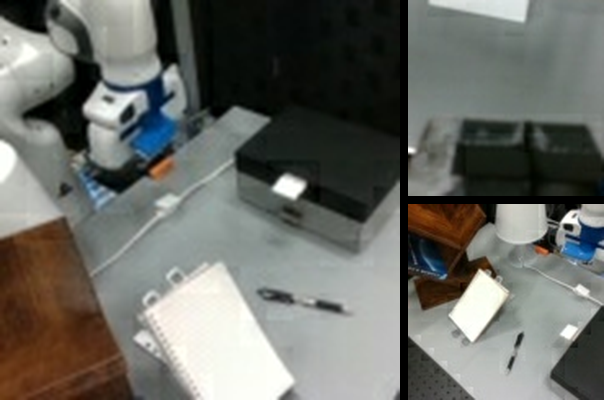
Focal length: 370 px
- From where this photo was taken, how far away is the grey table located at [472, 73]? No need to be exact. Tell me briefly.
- Approximately 20 centimetres.
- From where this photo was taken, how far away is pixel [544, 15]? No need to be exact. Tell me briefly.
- Approximately 19 centimetres.
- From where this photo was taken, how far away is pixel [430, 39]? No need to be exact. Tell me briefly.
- Approximately 19 centimetres.
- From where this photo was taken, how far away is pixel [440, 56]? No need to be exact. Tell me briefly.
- Approximately 20 centimetres.
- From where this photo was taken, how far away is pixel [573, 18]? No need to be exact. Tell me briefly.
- Approximately 19 centimetres.
